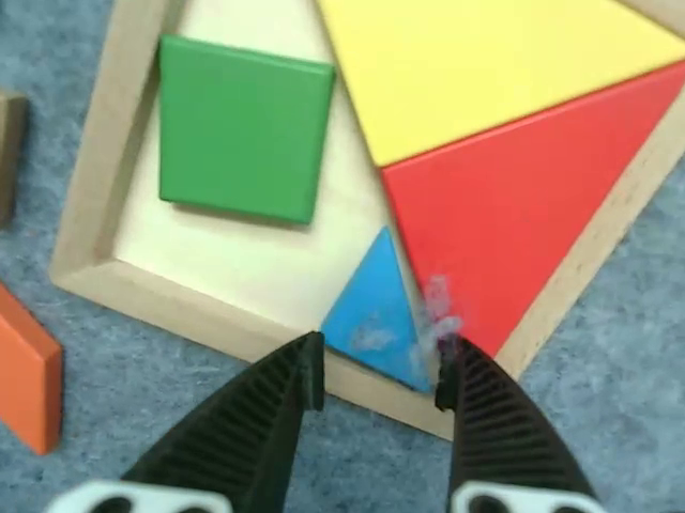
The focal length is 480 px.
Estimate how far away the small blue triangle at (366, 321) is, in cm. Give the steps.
Real span: about 2.4 cm
Opposite edges: (323, 333), (411, 309)
Span in pixels = sqrt((411 - 323)^2 + (333 - 309)^2) = 91 px
Depth = focal length * real span / span in pixels = 480 * 2.4 / 91 = 12.7 cm
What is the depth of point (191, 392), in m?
0.141
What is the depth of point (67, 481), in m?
0.155
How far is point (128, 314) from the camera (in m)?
0.123
